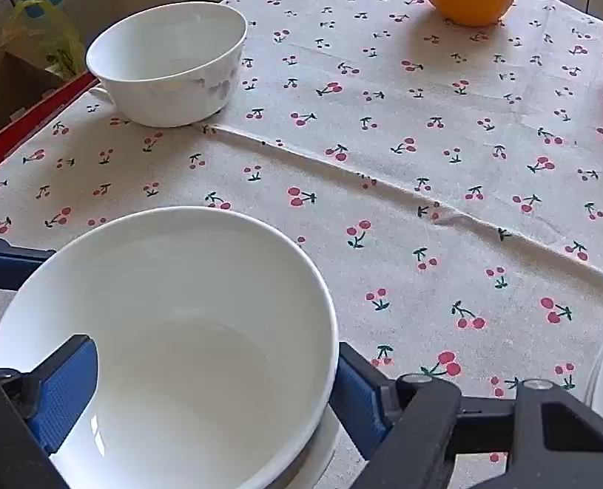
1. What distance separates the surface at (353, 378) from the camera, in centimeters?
12.8 cm
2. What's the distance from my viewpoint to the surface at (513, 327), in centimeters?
24.7 cm
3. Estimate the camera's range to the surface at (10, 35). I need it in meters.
1.163 m
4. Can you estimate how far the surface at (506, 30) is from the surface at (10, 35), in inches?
47.8 in
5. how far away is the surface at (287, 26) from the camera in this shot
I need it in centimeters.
43.4 cm
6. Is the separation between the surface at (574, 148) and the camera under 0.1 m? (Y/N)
N
